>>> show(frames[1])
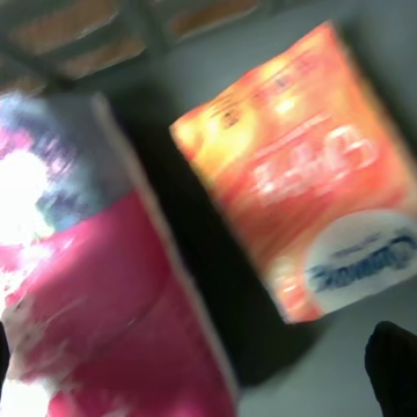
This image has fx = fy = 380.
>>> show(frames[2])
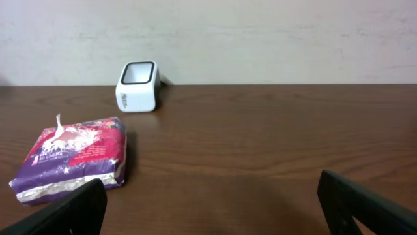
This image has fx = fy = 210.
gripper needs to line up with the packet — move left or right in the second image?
left
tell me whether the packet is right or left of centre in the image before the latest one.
right
